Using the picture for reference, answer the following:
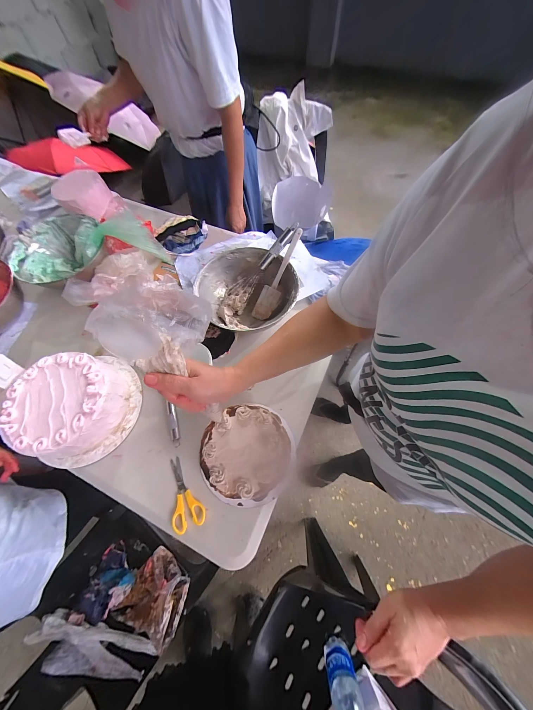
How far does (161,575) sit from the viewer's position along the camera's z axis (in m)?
0.638

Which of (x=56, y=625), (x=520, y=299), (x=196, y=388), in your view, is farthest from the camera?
(x=56, y=625)

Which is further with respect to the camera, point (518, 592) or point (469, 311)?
point (518, 592)

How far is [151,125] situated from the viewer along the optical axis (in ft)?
5.211

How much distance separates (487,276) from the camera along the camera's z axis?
163mm

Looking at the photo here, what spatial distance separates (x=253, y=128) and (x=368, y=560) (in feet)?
5.507

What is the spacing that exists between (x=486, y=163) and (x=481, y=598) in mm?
463

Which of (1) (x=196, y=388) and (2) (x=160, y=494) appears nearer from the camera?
(1) (x=196, y=388)

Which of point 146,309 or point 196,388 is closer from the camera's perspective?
point 146,309

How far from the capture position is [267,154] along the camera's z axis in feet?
3.186

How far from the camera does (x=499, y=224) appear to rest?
0.505ft

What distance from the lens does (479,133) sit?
161 millimetres

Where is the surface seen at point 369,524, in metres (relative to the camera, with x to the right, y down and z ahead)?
(0.443, 0.731, 0.996)

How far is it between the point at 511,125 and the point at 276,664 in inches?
40.92

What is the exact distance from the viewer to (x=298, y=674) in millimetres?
587

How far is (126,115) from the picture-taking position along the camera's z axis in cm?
143.4

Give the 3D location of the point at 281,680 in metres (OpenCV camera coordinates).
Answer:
(0.038, 0.818, 0.580)

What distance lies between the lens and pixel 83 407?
17.16 inches

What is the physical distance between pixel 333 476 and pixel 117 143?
2.475 metres

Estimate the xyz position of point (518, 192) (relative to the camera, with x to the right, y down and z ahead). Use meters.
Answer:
(0.158, -0.102, 0.145)

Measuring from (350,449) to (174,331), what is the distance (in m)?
1.067

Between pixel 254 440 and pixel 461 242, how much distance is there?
371mm

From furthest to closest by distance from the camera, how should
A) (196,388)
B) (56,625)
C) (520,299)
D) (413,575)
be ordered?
(413,575), (56,625), (196,388), (520,299)
